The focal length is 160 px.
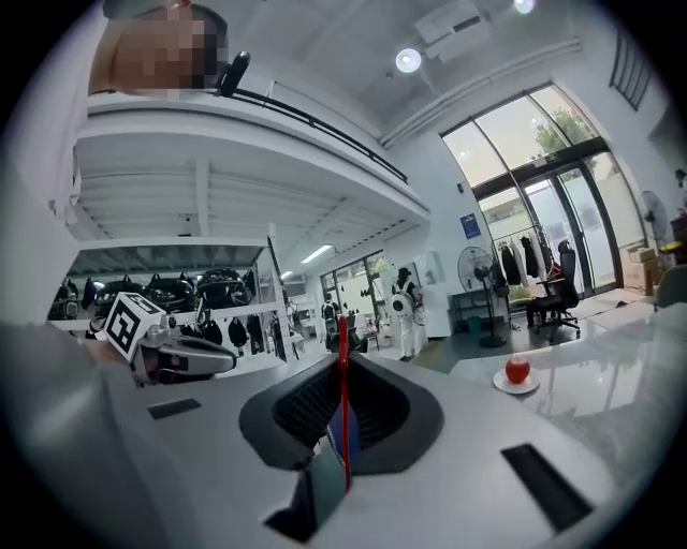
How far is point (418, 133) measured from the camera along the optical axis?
309.6cm

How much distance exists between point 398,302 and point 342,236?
2050 millimetres

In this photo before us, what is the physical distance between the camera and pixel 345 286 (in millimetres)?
5253

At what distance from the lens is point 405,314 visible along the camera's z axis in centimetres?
274.7

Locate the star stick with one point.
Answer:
(344, 418)

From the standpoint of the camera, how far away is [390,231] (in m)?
3.915

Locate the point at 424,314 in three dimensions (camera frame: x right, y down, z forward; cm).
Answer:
(157.8, 78.2, 297.7)

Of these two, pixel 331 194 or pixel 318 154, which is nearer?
pixel 318 154

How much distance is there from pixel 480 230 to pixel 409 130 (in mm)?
2908

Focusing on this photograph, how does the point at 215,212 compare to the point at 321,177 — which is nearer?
the point at 321,177

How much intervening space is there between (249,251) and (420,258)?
3080mm

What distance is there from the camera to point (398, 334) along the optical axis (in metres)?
3.448

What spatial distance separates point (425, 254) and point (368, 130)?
132.09 inches

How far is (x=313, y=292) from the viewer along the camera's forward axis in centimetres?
534.0

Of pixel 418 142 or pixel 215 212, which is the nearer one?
pixel 215 212

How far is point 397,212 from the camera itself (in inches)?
101.66

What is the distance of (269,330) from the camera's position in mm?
3388

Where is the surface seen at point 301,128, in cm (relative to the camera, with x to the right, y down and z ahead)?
(-41.8, -141.7, 121.6)
